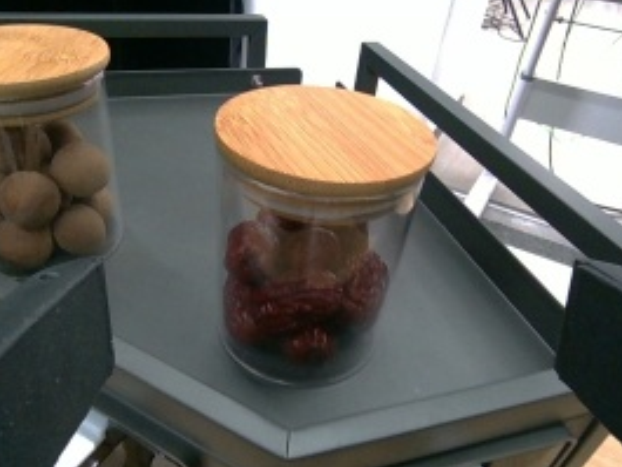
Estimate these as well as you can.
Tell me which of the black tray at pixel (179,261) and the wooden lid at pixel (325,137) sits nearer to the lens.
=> The wooden lid is nearer.
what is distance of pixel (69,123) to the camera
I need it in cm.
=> Roughly 16.6 cm from the viewpoint.
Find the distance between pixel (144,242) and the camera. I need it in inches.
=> Pixel (144,242) sits about 8.5 in away.
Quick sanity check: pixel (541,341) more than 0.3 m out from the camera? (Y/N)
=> N
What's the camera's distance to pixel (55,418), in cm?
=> 7.3 cm.
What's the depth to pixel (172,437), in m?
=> Roughly 0.146 m from the viewpoint.
